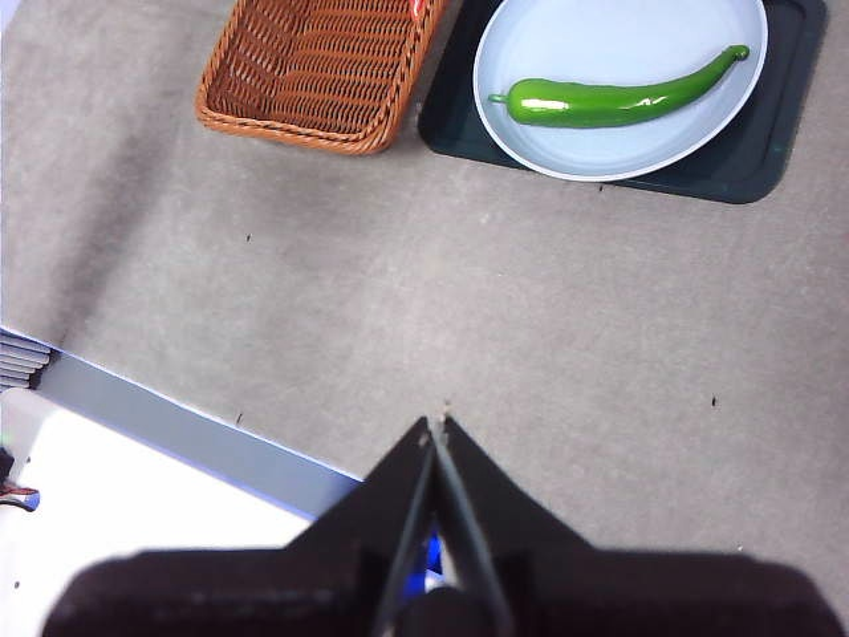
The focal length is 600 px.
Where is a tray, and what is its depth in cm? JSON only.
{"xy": [783, 108], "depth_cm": 39.9}
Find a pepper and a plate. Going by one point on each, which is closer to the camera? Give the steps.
Pepper: pixel (617, 101), depth ≈ 40.9 cm
Plate: pixel (557, 45), depth ≈ 46.1 cm
Depths: 40.9 < 46.1
Closer: pepper
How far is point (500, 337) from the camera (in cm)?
42.7
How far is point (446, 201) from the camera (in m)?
0.471
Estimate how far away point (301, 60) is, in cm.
54.7
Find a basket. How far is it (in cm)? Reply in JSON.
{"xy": [320, 68], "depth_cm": 53.7}
